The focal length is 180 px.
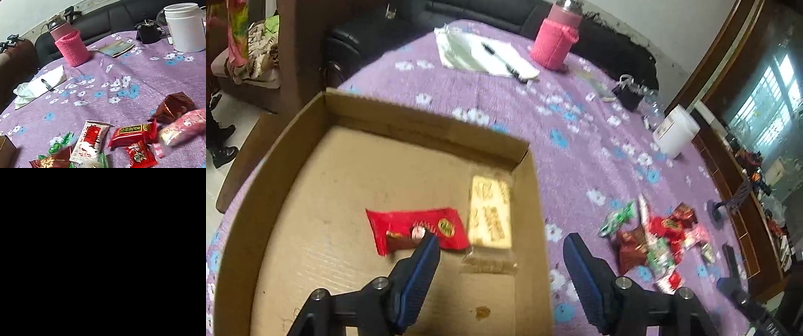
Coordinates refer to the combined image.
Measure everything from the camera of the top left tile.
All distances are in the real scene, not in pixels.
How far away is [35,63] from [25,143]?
5.493ft

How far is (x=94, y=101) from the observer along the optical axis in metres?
0.334

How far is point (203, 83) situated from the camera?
0.855 feet

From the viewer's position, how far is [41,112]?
40.4 cm

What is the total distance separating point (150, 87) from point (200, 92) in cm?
8.0

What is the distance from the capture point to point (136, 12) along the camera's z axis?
1.342 meters

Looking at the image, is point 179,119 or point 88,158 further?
point 88,158

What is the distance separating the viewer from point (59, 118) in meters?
0.344

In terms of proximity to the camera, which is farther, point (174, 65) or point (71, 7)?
point (71, 7)

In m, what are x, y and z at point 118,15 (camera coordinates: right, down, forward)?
(0.124, -0.565, 1.382)

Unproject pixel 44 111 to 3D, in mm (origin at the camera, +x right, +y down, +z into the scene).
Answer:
(-136, 59, 399)

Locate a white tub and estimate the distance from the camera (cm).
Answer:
(187, 27), 33.9 cm

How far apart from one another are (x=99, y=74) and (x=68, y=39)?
0.170m

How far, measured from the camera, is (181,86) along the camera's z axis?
273 millimetres

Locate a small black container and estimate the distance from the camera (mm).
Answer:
[147,32], 497 mm

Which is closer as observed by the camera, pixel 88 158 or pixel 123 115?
pixel 88 158

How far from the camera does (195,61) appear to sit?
0.325 m

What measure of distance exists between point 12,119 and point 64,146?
0.280m

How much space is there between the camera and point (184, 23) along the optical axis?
0.336m
